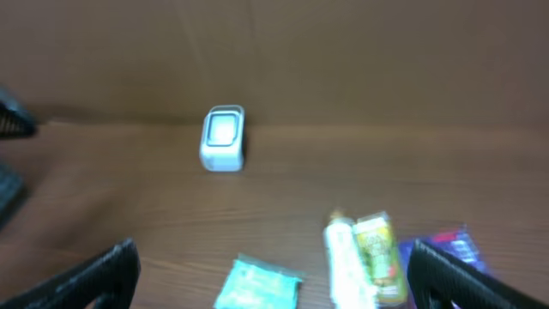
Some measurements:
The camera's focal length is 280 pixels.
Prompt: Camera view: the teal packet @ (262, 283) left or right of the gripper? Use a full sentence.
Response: The teal packet @ (262, 283) lies to the gripper's left.

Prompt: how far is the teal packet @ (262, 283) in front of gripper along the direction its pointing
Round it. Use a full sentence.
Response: Measured along the approach axis, the fingertips are short of the teal packet @ (262, 283) by 25 cm.

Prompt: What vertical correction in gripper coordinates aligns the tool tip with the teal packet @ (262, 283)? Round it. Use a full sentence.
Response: The up/down move of the end effector in its own frame that lines it up with the teal packet @ (262, 283) is 31 cm down.

